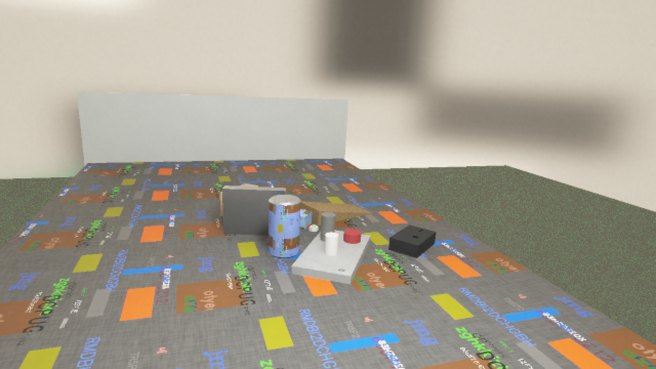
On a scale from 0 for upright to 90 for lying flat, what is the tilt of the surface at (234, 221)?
0 degrees.
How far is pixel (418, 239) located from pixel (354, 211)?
10.1 inches.
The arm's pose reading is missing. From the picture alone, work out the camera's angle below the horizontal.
15 degrees.
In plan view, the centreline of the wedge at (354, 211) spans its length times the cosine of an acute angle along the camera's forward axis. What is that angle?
52 degrees.
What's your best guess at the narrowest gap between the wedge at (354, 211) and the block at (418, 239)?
6.7 inches.
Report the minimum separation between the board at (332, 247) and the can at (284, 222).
0.6 inches.
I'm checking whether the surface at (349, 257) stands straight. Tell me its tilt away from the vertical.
90 degrees.
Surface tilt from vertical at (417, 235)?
90 degrees.
